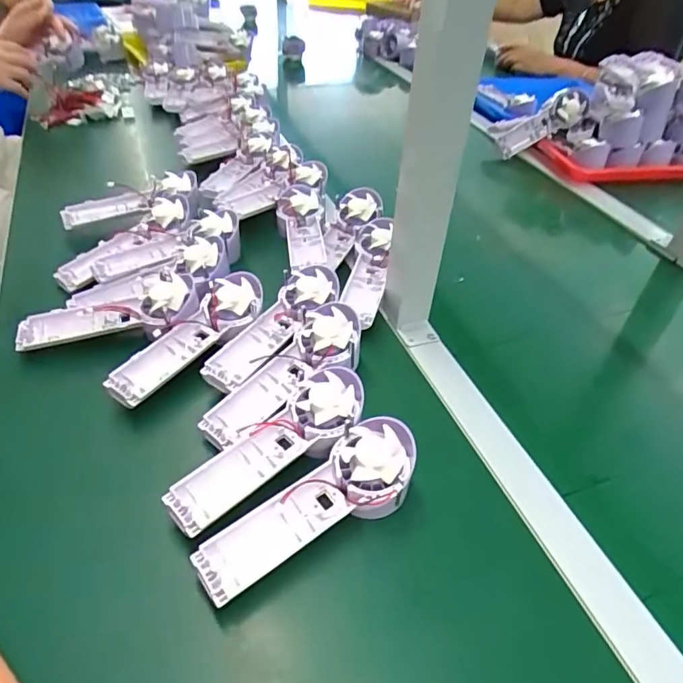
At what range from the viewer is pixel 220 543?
0.355m

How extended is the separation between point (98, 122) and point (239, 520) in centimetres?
87.2

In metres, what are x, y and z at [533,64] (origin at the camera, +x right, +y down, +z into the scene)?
(0.490, -0.708, 1.312)

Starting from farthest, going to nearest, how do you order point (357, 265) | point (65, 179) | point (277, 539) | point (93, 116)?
point (65, 179) > point (93, 116) > point (357, 265) > point (277, 539)

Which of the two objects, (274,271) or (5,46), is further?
(5,46)

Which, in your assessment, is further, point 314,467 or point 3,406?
point 3,406

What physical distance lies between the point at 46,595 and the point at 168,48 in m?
1.174

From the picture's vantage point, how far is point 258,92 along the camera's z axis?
998 millimetres

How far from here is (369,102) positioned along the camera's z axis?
2232 millimetres

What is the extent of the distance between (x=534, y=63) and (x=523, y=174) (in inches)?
21.36

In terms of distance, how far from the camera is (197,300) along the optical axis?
522 millimetres

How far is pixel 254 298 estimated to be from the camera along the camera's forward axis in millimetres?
528

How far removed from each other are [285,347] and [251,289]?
7.6 cm

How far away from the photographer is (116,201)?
0.674m

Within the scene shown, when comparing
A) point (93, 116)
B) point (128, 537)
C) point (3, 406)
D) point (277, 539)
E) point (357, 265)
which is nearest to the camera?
point (277, 539)

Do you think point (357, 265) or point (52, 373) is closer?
point (52, 373)

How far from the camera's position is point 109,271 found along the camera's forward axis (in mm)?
570

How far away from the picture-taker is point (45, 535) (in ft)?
1.320

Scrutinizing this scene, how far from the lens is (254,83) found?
3.314 ft

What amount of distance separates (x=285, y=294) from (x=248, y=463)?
0.671 feet

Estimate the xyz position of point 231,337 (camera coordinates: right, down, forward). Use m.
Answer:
(-0.109, -0.004, 0.509)

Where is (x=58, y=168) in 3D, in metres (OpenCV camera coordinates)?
(-0.568, -0.349, 1.032)
